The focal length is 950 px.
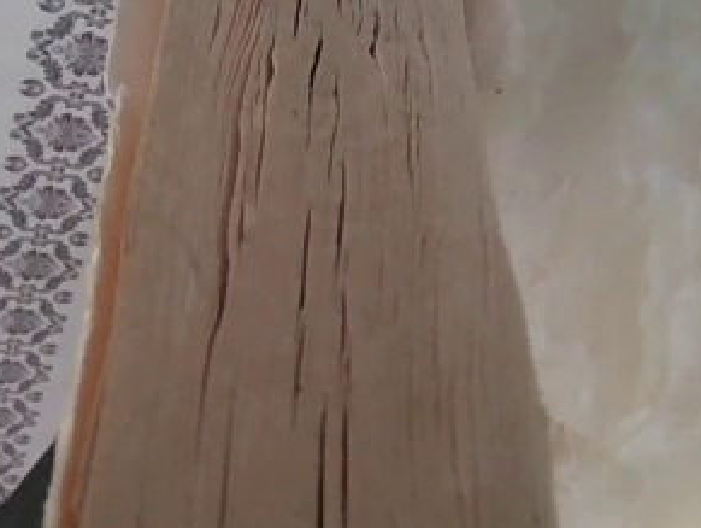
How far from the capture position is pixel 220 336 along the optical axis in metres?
0.067

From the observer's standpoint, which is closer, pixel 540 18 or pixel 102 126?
pixel 540 18

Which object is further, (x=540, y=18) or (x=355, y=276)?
(x=540, y=18)

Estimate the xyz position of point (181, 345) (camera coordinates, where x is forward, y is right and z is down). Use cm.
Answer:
(6.6, -1.2, 0.6)

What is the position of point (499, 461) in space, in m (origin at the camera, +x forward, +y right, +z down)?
(0.068, 0.011, 0.014)

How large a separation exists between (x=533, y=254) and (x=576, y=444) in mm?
65

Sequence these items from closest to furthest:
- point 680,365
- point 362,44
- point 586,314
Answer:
point 362,44
point 680,365
point 586,314

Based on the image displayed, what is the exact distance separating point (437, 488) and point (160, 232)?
0.027 m

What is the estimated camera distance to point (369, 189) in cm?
7.7

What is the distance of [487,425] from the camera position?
69 mm

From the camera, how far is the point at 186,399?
0.064m

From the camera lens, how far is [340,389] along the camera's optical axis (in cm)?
6.7

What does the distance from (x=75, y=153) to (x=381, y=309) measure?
0.596 m

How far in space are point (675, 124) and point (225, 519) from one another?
24.2 cm

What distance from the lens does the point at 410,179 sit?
0.257 feet

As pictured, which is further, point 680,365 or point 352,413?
point 680,365

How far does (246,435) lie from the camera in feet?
0.210

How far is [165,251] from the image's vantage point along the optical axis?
0.070 m

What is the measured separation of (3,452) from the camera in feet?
2.685

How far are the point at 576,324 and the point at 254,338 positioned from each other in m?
0.246

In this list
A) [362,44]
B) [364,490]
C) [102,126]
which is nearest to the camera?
[364,490]

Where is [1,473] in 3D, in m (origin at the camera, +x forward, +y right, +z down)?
(0.838, -0.320, 0.192)
